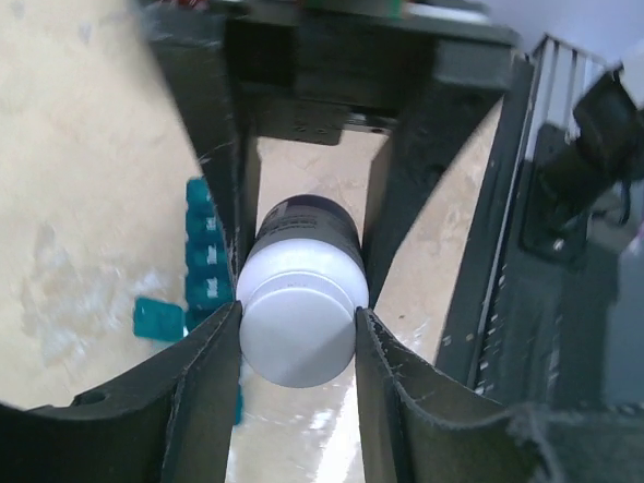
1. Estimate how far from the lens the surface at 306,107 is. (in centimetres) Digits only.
16.6
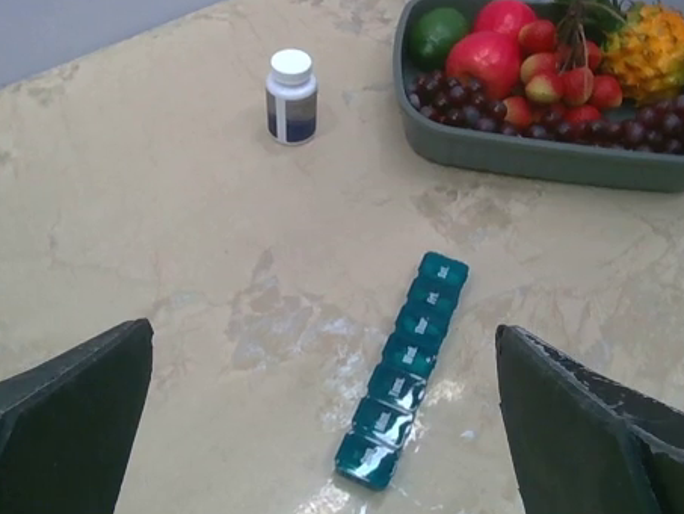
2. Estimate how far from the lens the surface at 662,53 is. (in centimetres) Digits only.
60.2
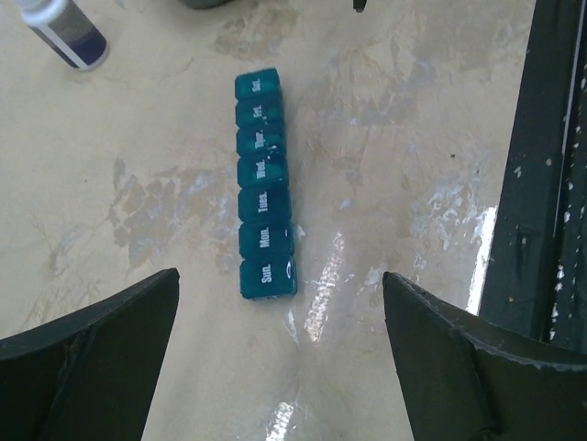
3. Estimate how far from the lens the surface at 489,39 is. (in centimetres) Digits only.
30.9
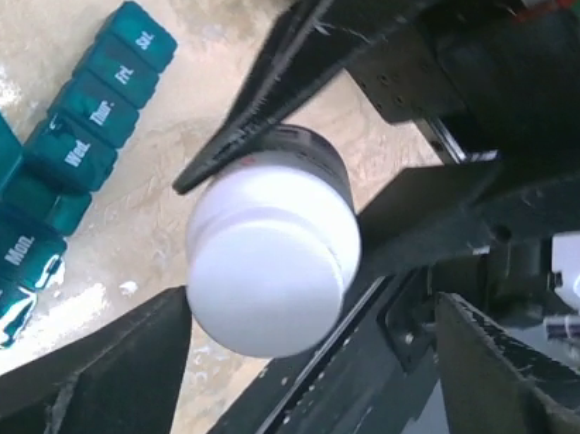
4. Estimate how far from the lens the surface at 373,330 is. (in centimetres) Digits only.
49.0
